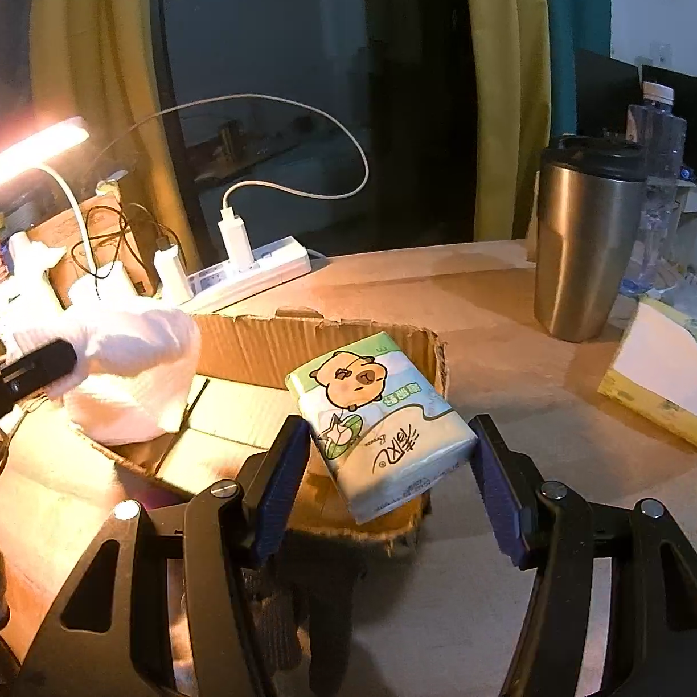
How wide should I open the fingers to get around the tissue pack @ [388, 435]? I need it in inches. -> 1.7 in
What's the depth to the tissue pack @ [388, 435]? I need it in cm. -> 10.7 cm
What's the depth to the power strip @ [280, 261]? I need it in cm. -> 40.0 cm
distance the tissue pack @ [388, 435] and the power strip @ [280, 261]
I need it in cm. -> 33.9 cm
